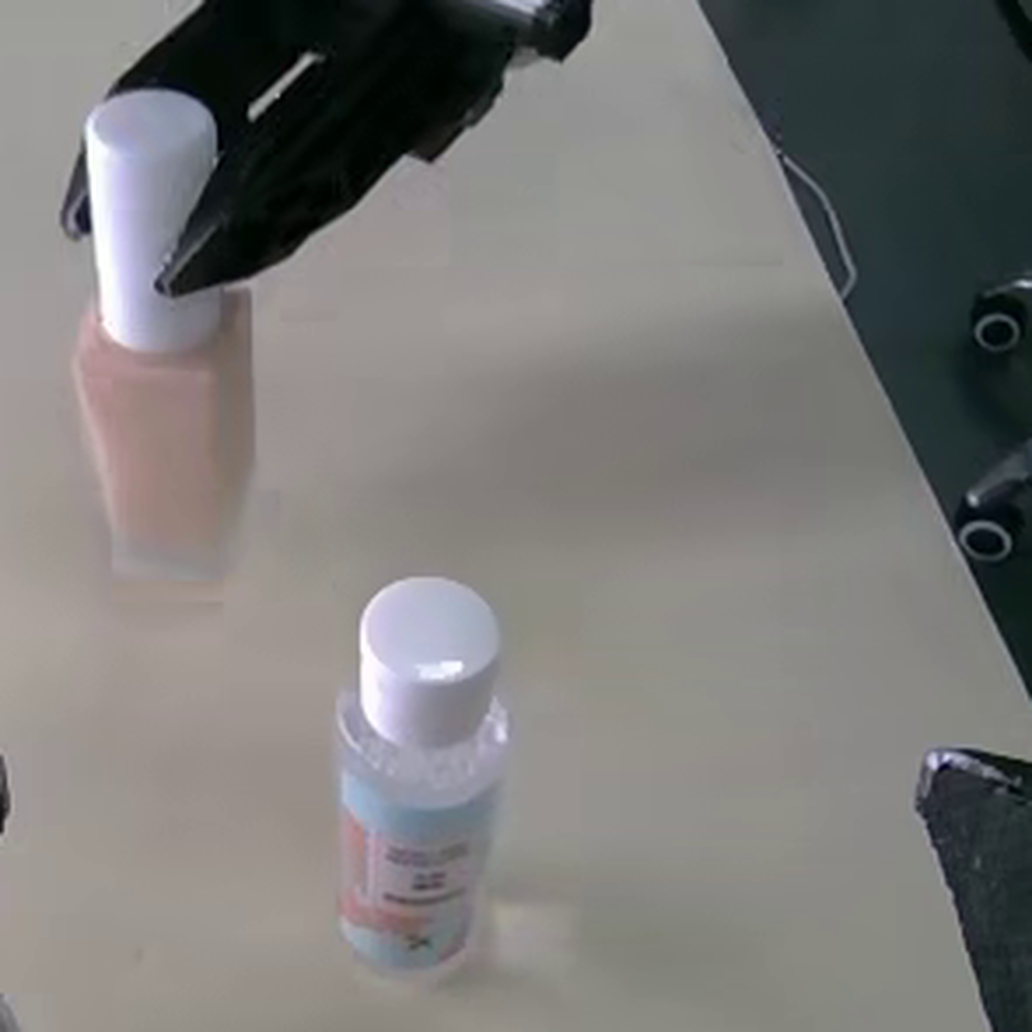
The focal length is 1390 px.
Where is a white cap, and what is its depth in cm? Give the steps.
Position in the image: (432, 659)
Opposite edges: (430, 578), (430, 746)
Apparent size = 746 − 578 = 168 px
True size ≈ 2.7 cm
Depth = focal length × true size ÷ apparent size = 1390 × 2.7 ÷ 168 = 22.3 cm
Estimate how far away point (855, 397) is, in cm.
39.5
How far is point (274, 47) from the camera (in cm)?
27.5
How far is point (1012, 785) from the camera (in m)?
0.085
